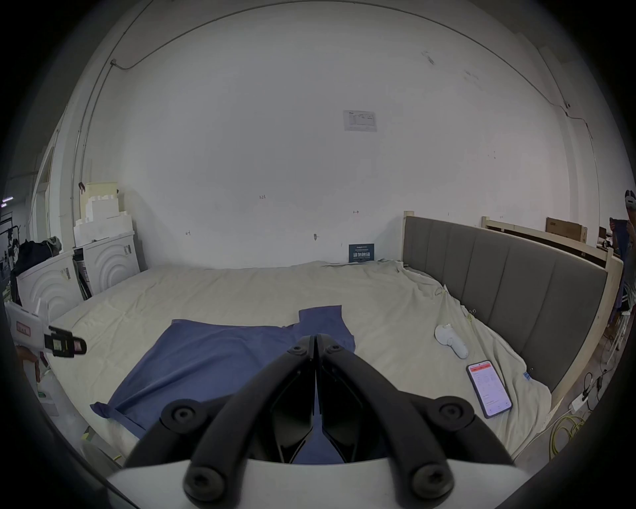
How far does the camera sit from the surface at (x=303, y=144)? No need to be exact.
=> Depth: 43 inches.
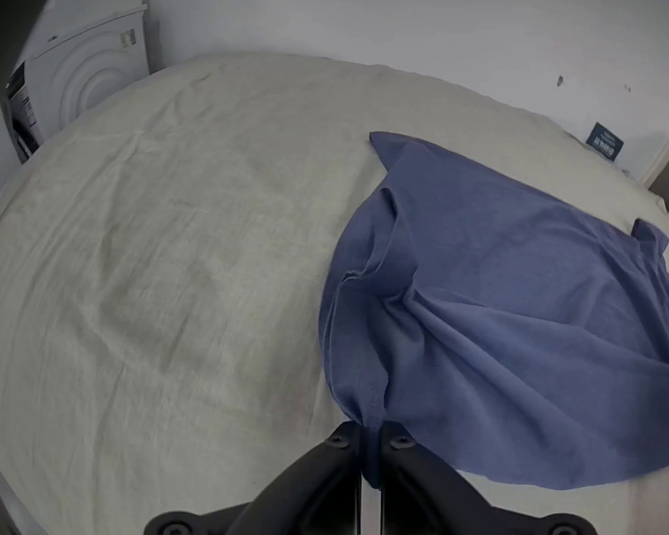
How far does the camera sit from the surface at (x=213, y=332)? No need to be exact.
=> Depth: 6 inches.
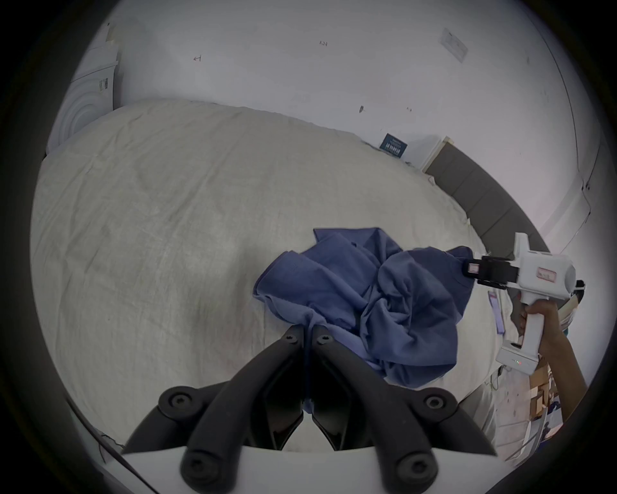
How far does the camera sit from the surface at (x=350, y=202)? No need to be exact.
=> Depth: 15 inches.
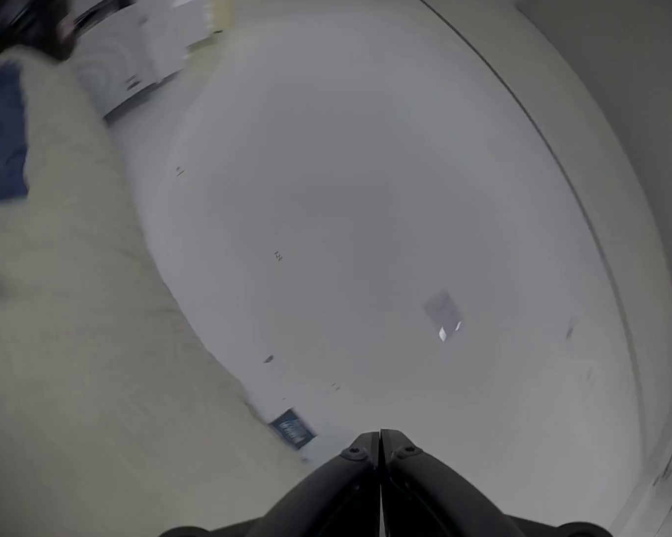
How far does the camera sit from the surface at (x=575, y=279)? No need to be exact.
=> Depth: 58 inches.
